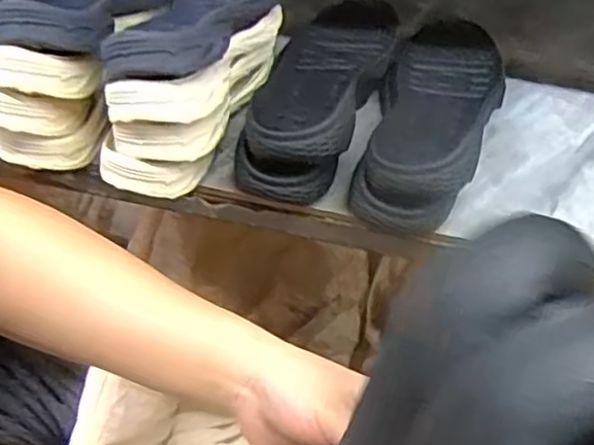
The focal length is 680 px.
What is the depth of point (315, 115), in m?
0.595
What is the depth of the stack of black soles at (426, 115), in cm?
63.2
